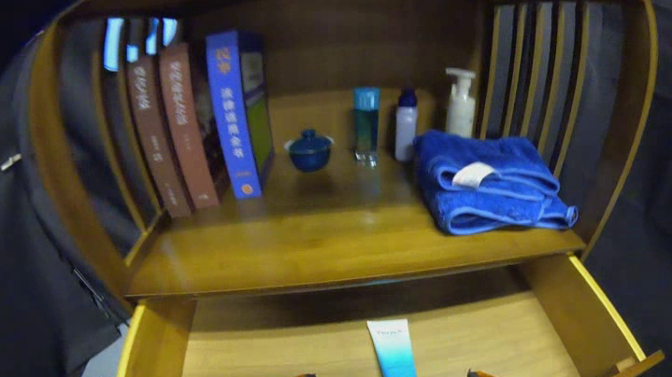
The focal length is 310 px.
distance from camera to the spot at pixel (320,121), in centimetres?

Depth: 54.1 cm.

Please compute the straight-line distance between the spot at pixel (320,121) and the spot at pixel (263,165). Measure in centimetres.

Straight line: 14.7 cm.

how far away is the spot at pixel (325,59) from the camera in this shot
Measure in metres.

Around 0.483 m.

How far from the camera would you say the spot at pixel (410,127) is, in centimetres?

The spot at pixel (410,127) sits about 46.2 cm away.

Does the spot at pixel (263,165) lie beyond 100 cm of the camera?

No.

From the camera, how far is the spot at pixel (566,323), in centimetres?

Looks like 25.9 cm.

